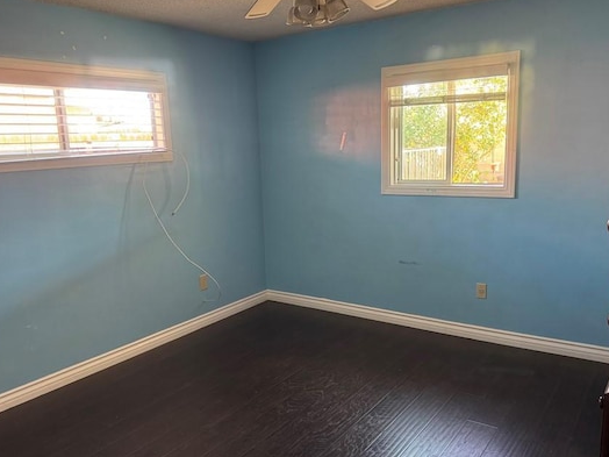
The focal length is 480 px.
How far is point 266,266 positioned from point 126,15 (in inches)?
95.3

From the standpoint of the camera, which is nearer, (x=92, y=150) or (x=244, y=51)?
(x=92, y=150)

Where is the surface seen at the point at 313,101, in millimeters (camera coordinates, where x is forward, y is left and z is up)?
(4084, -73, 1070)

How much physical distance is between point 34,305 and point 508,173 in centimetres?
317

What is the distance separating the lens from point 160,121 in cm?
359

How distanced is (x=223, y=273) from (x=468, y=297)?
2.03 metres

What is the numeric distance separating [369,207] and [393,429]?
1.90 meters

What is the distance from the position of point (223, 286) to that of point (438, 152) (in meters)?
2.10

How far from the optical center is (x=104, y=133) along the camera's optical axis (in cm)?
325

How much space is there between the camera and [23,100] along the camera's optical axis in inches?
111

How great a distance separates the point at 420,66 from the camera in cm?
351

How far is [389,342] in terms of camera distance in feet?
11.7

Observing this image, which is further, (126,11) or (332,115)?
(332,115)

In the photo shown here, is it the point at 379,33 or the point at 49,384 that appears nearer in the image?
the point at 49,384

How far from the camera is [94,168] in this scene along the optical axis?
3.19 meters

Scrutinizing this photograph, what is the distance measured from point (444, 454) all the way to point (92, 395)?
2.06m

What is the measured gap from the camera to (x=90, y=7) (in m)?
3.02

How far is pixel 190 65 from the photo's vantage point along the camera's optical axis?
12.4 feet

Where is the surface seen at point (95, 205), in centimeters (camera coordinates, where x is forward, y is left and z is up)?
(321, 140, 15)

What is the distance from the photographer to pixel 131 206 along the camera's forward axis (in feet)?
11.2

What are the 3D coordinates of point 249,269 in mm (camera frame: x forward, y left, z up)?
(4457, 513, -379)
